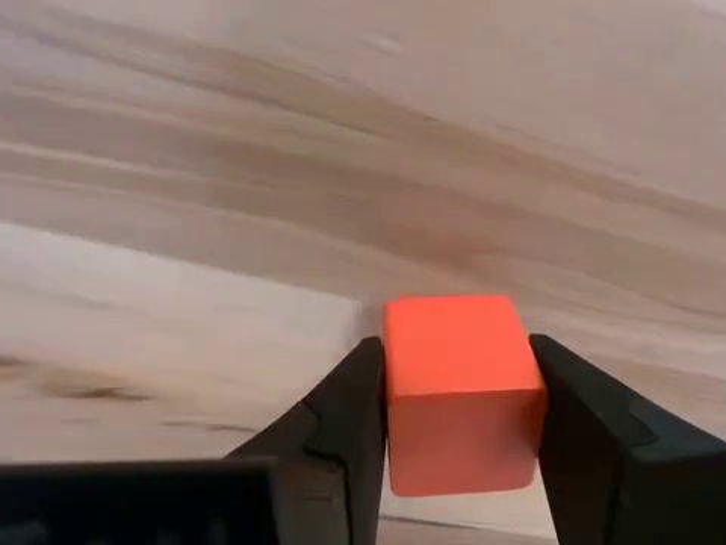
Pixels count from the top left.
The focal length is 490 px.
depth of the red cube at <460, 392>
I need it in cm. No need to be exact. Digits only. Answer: 8
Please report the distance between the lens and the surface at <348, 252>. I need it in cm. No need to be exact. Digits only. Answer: 13
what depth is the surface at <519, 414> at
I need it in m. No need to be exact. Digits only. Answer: 0.08
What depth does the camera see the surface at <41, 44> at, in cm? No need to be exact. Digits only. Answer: 11
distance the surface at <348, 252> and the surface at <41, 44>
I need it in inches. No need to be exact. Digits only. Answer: 3
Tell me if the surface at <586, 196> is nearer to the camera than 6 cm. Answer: no
